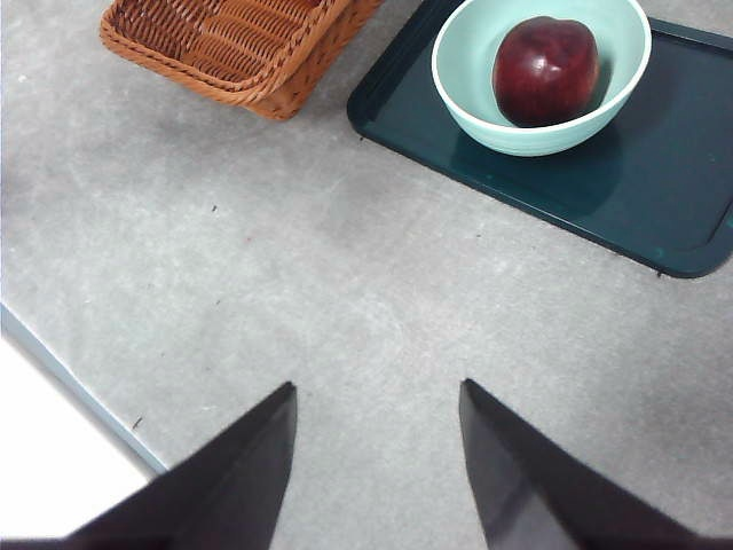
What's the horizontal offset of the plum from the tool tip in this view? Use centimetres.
Right: 9.6 cm
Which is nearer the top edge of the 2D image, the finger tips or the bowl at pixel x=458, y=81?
The bowl at pixel x=458, y=81
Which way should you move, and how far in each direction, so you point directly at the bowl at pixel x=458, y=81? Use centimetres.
Right: 5.3 cm and up: 6.7 cm
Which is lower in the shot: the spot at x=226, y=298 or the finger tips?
The finger tips
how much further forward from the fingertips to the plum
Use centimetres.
21.2 cm
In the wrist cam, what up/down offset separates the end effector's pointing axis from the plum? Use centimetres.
Up: 7.4 cm
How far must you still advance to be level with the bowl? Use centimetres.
25.3 cm
